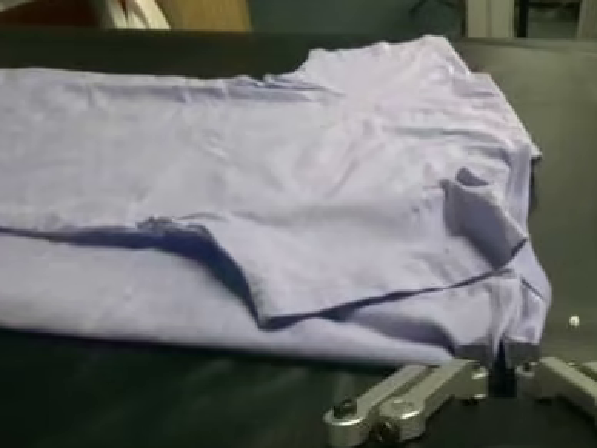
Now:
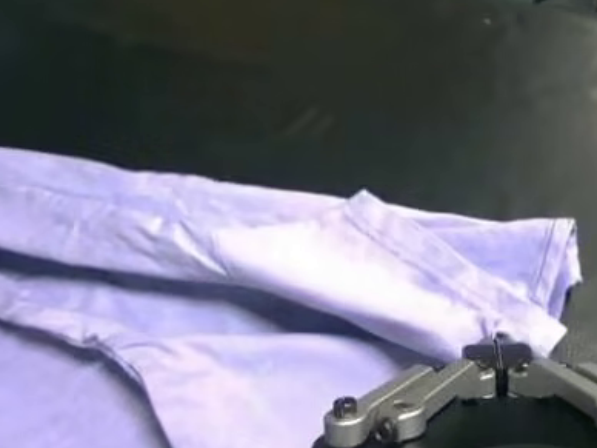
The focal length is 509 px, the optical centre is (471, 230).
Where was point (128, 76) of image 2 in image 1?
out of view
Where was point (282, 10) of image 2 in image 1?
[131, 65]
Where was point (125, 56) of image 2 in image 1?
out of view
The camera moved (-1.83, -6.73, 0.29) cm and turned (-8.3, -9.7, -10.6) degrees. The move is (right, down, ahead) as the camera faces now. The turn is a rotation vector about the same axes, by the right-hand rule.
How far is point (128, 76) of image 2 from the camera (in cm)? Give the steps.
Same point in image 1: out of view, so can't triangulate
Estimated depth: about 43.9 cm
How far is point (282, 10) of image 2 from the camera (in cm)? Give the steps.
Same point in image 1: (131, 65)
Lens distortion: small
Without the rotation = (131, 65) rotated by (8.3, 9.7, 10.6) degrees = (267, -54)
Disparity in y = -54 - 10 = -64 px
Pixels from centre = -54 - 230 = -284 px
Depth = (focal length * move down - pixels from centre * move ahead) / disparity = (509 * (-6.73) - (-284) * 0.29) / (-64) = (-3425.57 - (-82.36)) / (-64) = -3343.21 / (-64) = 52.2 cm
